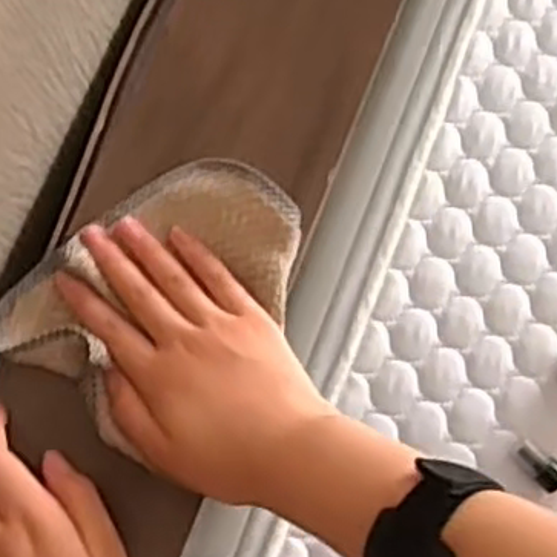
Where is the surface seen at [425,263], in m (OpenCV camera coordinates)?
(0.113, -0.012, 0.754)

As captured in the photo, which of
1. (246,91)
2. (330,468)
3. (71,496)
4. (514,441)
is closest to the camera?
(330,468)

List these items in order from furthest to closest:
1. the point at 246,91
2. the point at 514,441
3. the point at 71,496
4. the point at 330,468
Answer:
the point at 514,441 → the point at 246,91 → the point at 71,496 → the point at 330,468

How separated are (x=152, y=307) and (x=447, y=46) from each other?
41.6cm

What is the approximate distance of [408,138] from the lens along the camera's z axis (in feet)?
2.519

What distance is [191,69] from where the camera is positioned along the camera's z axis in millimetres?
517

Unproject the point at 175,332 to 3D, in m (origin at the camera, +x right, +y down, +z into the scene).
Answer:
(-0.049, 0.025, 0.470)

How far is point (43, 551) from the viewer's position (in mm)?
437

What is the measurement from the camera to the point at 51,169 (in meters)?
0.514

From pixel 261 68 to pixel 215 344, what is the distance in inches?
6.17

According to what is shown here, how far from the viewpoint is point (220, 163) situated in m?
0.498

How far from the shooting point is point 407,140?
0.768 meters

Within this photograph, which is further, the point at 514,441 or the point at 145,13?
the point at 514,441

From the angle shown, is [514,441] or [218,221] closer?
[218,221]

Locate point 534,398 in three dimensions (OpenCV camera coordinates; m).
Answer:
(0.190, 0.088, 0.738)

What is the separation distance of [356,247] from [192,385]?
1.079 feet

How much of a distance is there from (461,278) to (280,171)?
0.958 feet

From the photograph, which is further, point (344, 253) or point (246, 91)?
point (344, 253)

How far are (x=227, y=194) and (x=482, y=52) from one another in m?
0.372

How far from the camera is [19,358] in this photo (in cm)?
47.8

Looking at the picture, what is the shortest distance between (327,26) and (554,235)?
1.025 ft

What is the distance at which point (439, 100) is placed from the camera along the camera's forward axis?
77.3 cm

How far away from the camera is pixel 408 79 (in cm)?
77.8
